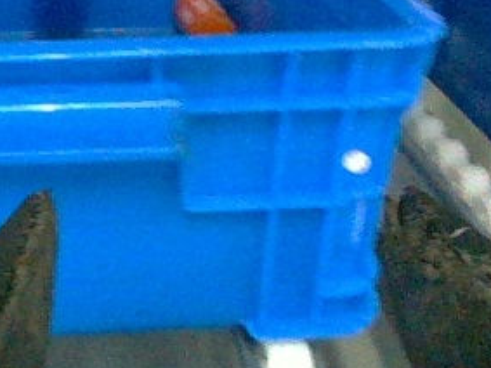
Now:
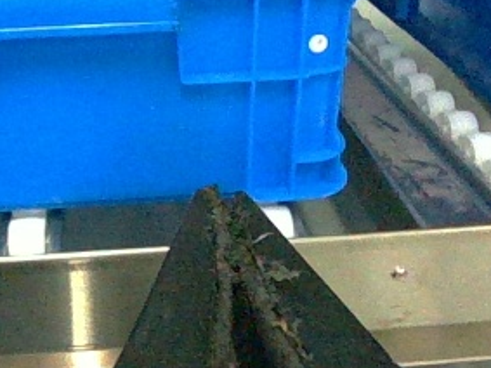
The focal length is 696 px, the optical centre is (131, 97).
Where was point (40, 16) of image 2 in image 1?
[5, 139]
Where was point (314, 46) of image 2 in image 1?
[352, 165]
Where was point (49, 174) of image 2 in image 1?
hidden
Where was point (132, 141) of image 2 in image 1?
[121, 270]
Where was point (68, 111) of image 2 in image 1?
hidden
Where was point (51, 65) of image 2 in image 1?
[20, 186]
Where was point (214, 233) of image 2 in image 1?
on the gripper
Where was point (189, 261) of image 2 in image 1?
on the gripper
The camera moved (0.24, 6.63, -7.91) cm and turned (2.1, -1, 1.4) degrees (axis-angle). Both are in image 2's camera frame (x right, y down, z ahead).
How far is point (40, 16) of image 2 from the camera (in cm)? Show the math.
In image 1: (5, 139)
Lens distortion: small
Without the rotation = (5, 139) rotated by (-2.1, 1, -1.4) degrees = (19, 167)
Shift in y = 167 − 16 = 151 px
Pixels from centre = 167 − 97 = 70 px
Depth = (focal length × move down − pixels from centre × move ahead) / shift = (696 × 6.63 − 70 × (-7.91)) / 151 = (4614.48 − (-553.7)) / 151 = 5168.18 / 151 = 34.2 cm
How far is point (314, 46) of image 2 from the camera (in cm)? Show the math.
In image 1: (352, 165)
Lens distortion: small
Without the rotation = (352, 165) rotated by (-2.1, 1, -1.4) degrees = (368, 186)
Shift in y = 186 − 46 = 140 px
Pixels from centre = 186 − 97 = 89 px
Depth = (focal length × move down − pixels from centre × move ahead) / shift = (696 × 6.63 − 89 × (-7.91)) / 140 = (4614.48 − (-703.99)) / 140 = 5318.47 / 140 = 38.0 cm
